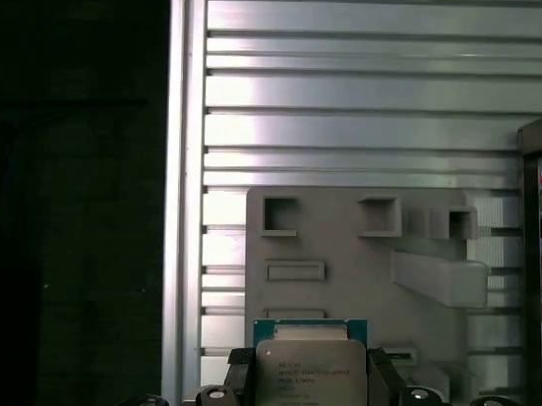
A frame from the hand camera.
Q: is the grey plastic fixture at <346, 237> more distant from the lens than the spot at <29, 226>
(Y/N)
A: N
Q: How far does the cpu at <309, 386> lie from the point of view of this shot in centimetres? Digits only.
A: 14.6
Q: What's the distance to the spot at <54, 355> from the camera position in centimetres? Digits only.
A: 120.0
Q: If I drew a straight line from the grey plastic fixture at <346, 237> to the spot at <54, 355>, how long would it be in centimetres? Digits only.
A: 118.6
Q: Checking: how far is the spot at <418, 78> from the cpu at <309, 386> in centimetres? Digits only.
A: 34.6
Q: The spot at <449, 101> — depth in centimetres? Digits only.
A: 39.3
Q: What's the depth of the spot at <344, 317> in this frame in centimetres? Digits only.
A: 37.4
